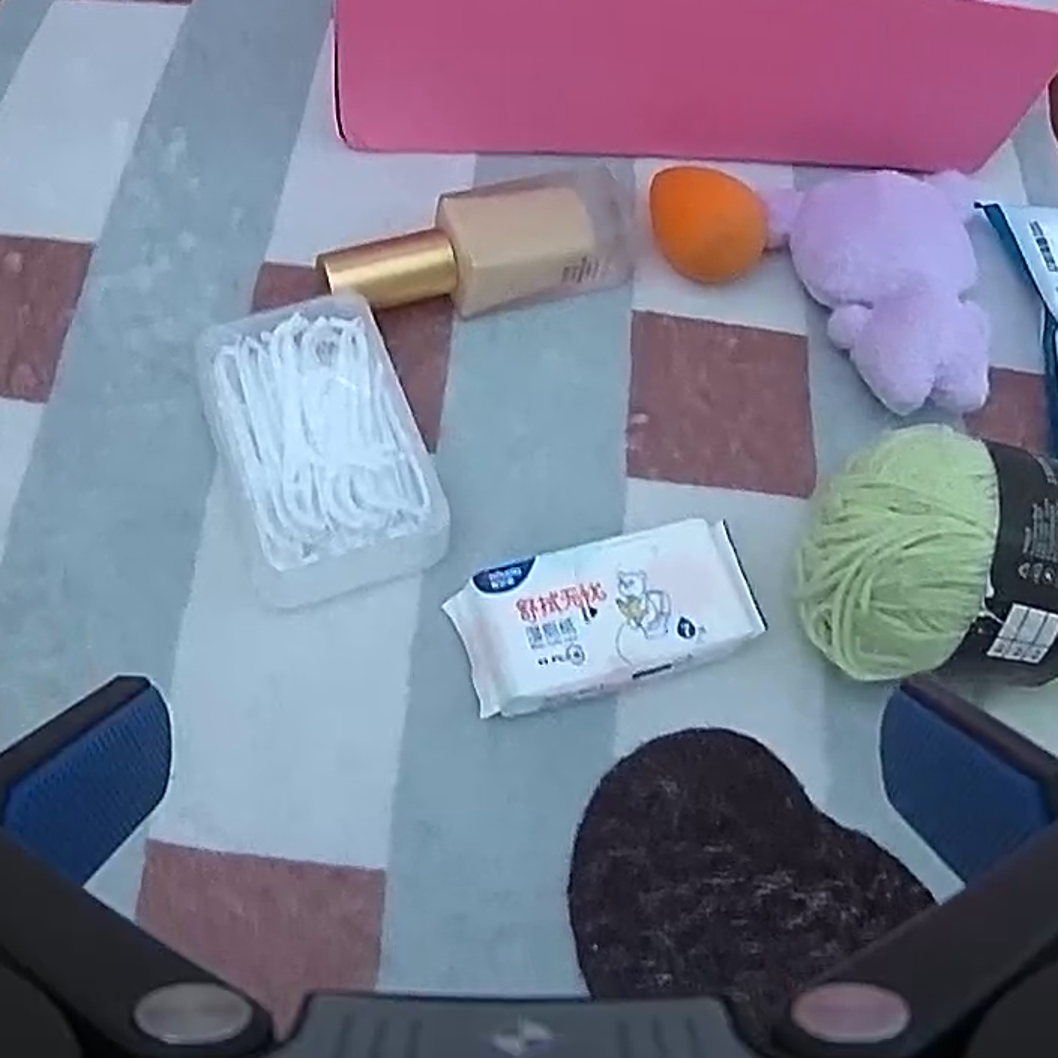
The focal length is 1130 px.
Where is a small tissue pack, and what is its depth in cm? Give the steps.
Pixel: (607, 617)
Edges: (468, 654), (745, 574)
Size in pixels = sqrt((745 - 468)^2 + (654 - 574)^2) = 288 px
Real size ≈ 8.5 cm
Distance from the camera = focal length * real size / size in pixels = 1130 * 8.5 / 288 = 33.4 cm
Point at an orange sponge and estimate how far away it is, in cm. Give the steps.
Pixel: (709, 224)
Edges: (649, 225), (769, 225)
Size in pixels = 769 - 649 = 120 px
Real size ≈ 4.5 cm
Distance from the camera = focal length * real size / size in pixels = 1130 * 4.5 / 120 = 42.4 cm
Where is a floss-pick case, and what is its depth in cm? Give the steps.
Pixel: (321, 464)
Edges: (282, 308), (364, 589)
Size in pixels = sqrt((364 - 282)^2 + (589 - 308)^2) = 293 px
Real size ≈ 9.1 cm
Distance from the camera = focal length * real size / size in pixels = 1130 * 9.1 / 293 = 35.1 cm
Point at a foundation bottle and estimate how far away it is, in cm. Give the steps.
Pixel: (491, 249)
Edges: (462, 191), (488, 313)
Size in pixels = sqrt((488 - 462)^2 + (313 - 191)^2) = 125 px
Real size ≈ 4.4 cm
Distance from the camera = focal length * real size / size in pixels = 1130 * 4.4 / 125 = 39.8 cm
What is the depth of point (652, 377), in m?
0.40
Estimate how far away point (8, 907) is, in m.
0.07
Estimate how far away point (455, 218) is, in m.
0.38
